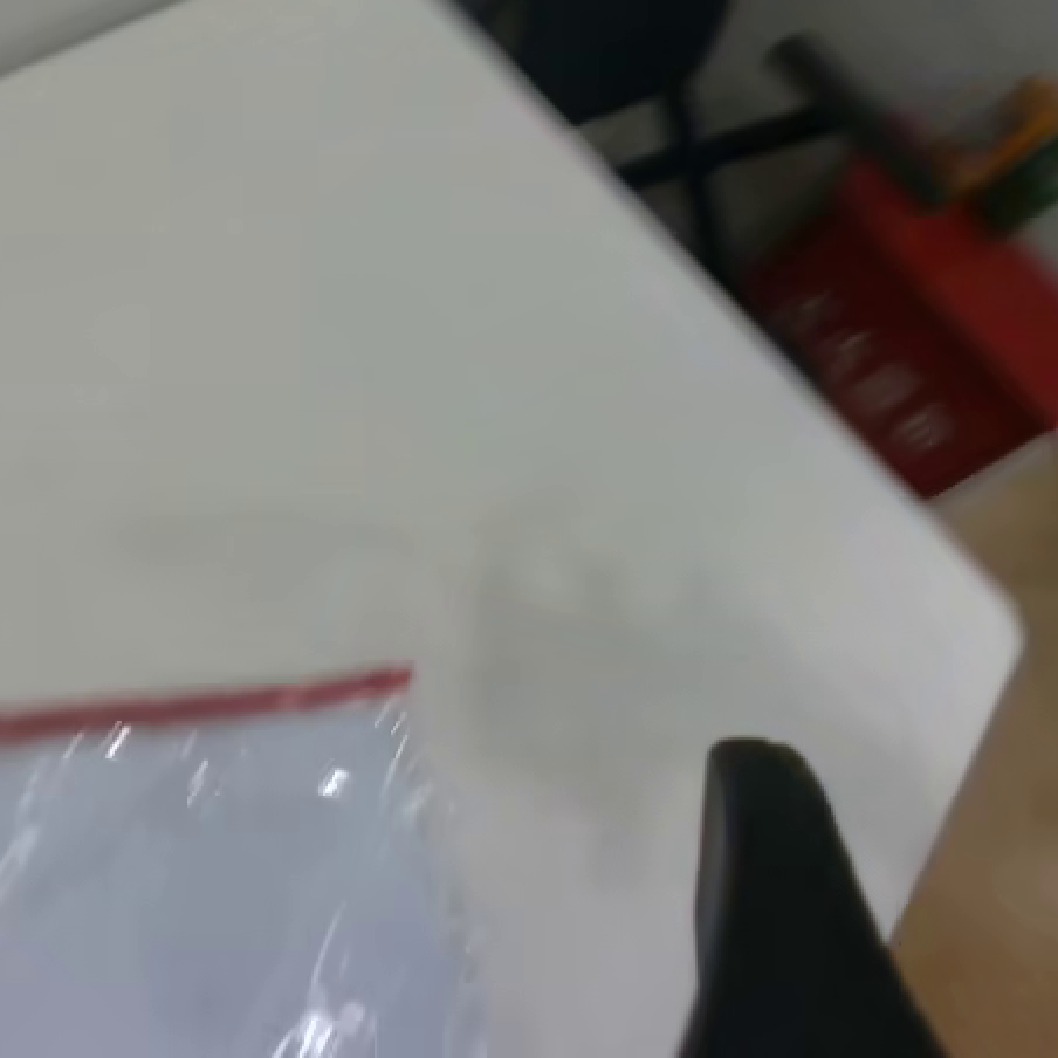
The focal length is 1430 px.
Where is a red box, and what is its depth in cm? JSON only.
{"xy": [918, 333], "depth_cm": 170.8}
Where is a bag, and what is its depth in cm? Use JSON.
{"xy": [50, 895], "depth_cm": 52.4}
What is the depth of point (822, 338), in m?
1.80
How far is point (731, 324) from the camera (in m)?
0.92
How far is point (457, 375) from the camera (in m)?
0.76
